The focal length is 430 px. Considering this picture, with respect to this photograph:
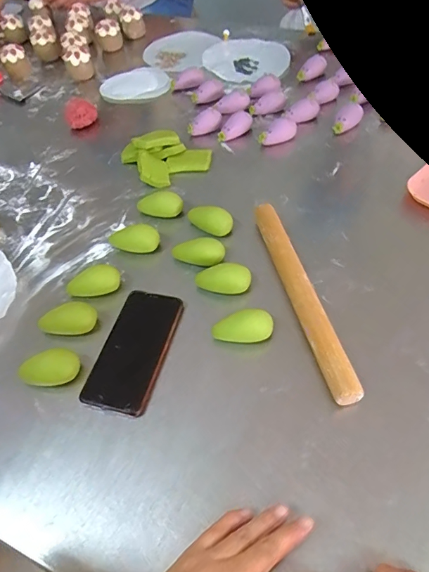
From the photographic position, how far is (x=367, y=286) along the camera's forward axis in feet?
1.820

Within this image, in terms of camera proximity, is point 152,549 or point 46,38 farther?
point 46,38

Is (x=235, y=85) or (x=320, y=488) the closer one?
(x=320, y=488)

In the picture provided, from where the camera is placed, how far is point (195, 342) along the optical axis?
20.57 inches

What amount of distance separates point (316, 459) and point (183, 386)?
16.0 centimetres

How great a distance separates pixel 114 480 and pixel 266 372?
0.193m

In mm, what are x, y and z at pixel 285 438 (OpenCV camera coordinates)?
(73, 156, 436)

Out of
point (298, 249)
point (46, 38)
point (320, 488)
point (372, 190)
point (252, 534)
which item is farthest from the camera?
point (46, 38)

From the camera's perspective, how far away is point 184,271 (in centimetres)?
59.5

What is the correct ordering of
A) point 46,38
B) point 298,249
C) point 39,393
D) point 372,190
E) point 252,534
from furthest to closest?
point 46,38, point 372,190, point 298,249, point 39,393, point 252,534

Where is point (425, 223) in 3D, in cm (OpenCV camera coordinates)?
(30.5, -9.1, 61.9)

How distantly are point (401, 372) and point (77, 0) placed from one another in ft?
3.990

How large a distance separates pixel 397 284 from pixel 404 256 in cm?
5.4

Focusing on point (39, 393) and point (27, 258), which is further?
point (27, 258)

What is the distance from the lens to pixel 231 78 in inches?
35.33

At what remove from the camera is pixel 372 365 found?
47.8cm

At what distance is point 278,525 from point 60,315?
341mm

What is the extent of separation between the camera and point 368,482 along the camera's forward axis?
40.6cm

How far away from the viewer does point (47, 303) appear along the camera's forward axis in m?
0.572

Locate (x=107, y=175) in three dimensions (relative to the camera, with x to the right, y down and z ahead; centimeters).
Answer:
(-18.5, -19.1, 73.8)

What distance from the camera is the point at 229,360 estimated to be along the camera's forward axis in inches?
19.72

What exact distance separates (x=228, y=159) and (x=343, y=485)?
0.546m

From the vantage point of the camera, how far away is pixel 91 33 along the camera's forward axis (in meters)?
1.053
